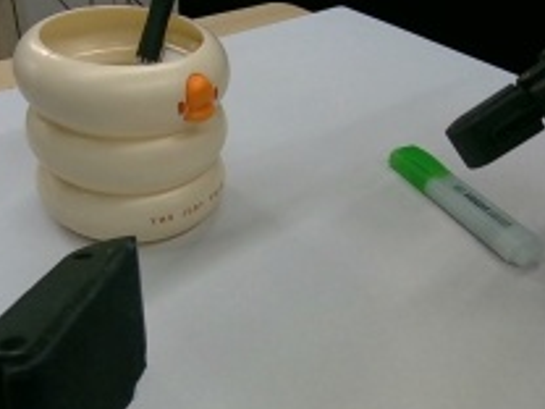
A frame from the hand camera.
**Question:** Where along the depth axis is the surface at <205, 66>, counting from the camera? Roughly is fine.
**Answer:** 27cm

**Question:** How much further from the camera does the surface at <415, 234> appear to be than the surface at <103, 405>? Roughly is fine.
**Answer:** 26cm

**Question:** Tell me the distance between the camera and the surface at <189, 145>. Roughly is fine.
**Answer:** 28cm

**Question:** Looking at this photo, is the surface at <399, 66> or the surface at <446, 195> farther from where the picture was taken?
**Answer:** the surface at <399, 66>

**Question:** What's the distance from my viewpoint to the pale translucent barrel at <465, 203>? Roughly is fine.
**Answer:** 35cm

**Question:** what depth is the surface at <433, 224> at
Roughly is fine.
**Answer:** 35cm

